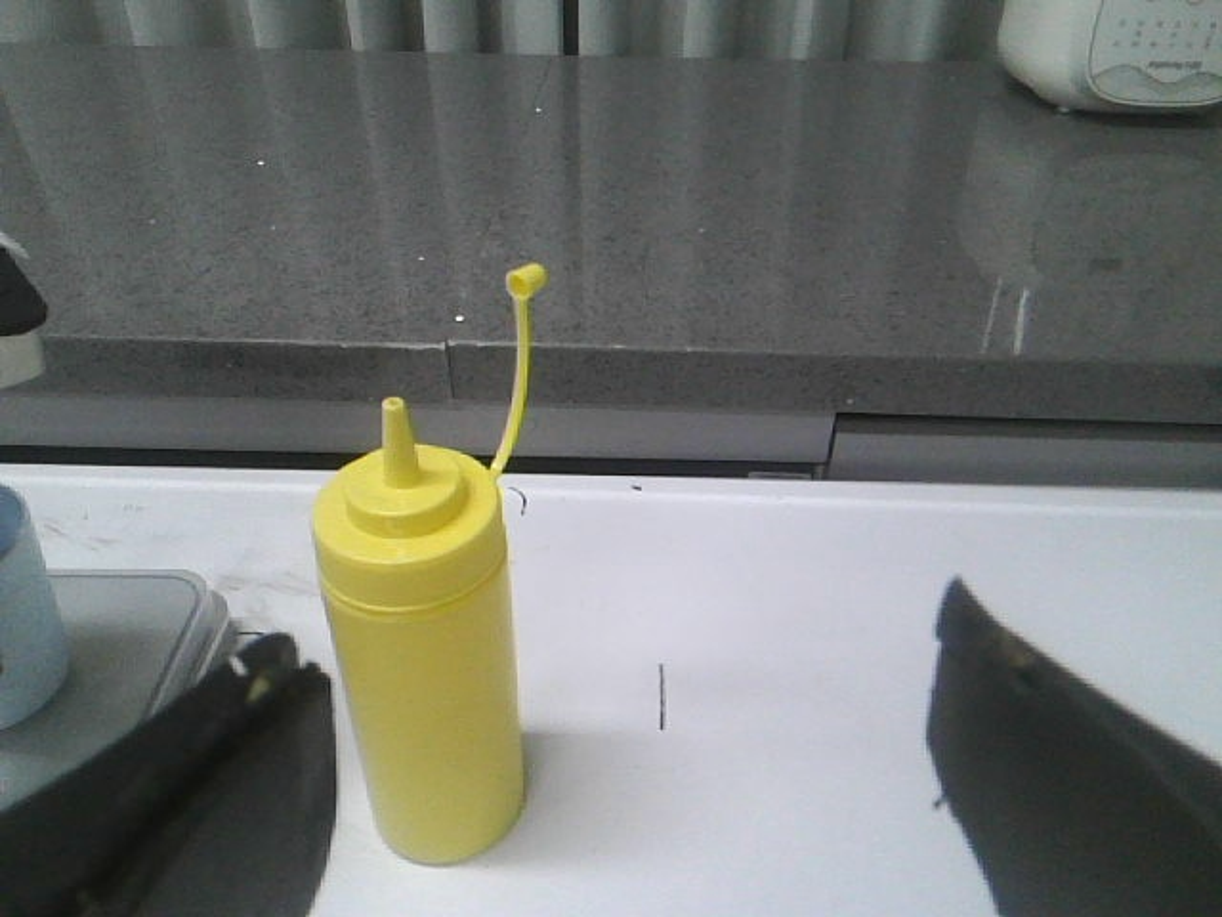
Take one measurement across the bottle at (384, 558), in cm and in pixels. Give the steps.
Actual span ≈ 6.0 cm
Opposite edges: (317, 556), (506, 564)
Apparent span = √((506 - 317)² + (564 - 556)²) = 189 px
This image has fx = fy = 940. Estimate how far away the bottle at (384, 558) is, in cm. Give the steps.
Distance from the camera = focal length × actual span / apparent span = 940 × 6.0 / 189 = 29.8 cm
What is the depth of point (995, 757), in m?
0.092
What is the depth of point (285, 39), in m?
1.083
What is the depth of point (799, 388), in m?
0.527
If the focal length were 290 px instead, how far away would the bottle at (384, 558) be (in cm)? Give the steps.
Distance from the camera = focal length × actual span / apparent span = 290 × 6.0 / 189 = 9.2 cm
